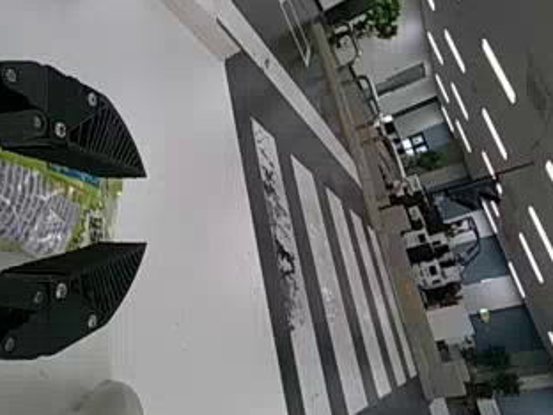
Question: Does pixel (493, 373) or pixel (312, 174) sit farther from the camera? Use a full sentence.
Answer: Between pixel (493, 373) and pixel (312, 174), the more distant from the lens is pixel (493, 373).

Question: is pixel (545, 165) further away than 9 feet from cam
(Y/N)
Answer: Y

Question: Check which of pixel (475, 98) and pixel (426, 355) is farther from the camera. Use a full sentence.
Answer: Of pixel (475, 98) and pixel (426, 355), the one with the larger depth is pixel (475, 98).

Question: farther from camera: pixel (456, 16) or pixel (252, 78)? Use a full sentence.
Answer: Between pixel (456, 16) and pixel (252, 78), the more distant from the lens is pixel (456, 16).

Question: Estimate how far pixel (475, 98) lies from pixel (252, 78) in the physical scene. Use a full sentence.
Answer: Pixel (475, 98) lies at a distance from pixel (252, 78) of about 23.7 feet.

